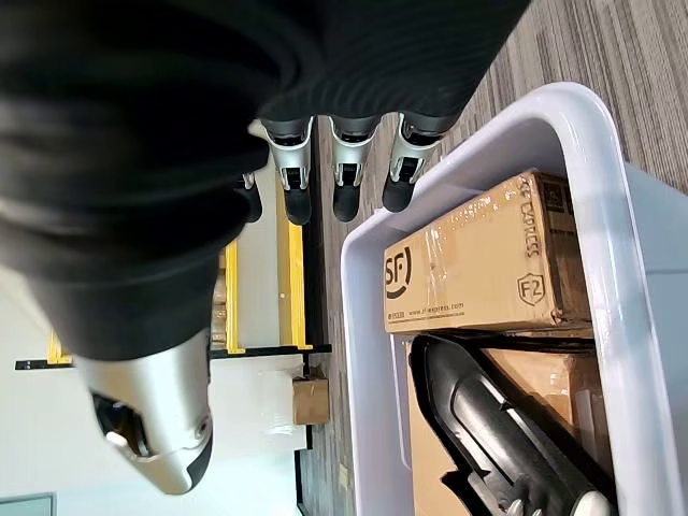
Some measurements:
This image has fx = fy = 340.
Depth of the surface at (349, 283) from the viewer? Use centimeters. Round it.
Roughly 48 centimeters

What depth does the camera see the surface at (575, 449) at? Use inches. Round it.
Roughly 8 inches

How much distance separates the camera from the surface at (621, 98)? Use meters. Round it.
Roughly 0.52 meters

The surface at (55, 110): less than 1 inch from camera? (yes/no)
No

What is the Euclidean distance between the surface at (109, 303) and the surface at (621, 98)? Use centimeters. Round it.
Roughly 74 centimeters

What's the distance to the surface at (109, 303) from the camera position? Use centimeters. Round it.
Roughly 7 centimeters

